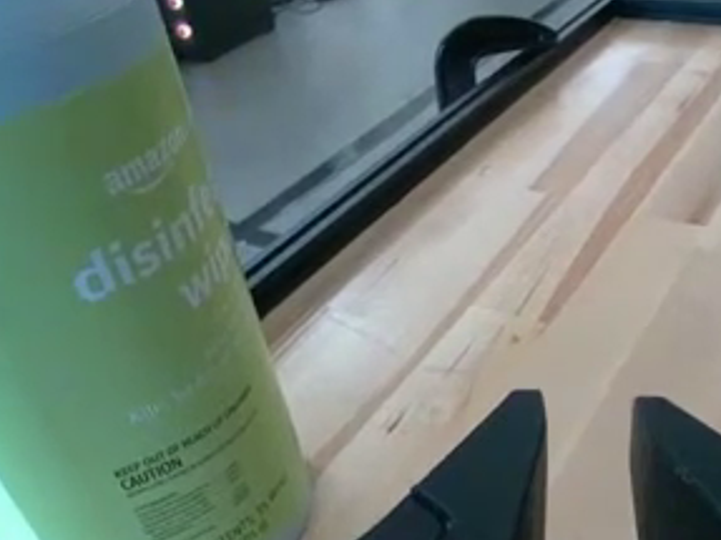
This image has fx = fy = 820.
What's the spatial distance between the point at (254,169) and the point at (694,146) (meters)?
About 2.202 meters
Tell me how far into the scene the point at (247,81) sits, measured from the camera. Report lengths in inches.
About 132.1 inches
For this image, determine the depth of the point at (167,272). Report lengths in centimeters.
About 22.8 centimeters
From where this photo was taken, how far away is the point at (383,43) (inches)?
About 135.8 inches
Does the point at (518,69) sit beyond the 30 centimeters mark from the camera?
Yes
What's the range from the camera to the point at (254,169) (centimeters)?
About 263.5 centimeters
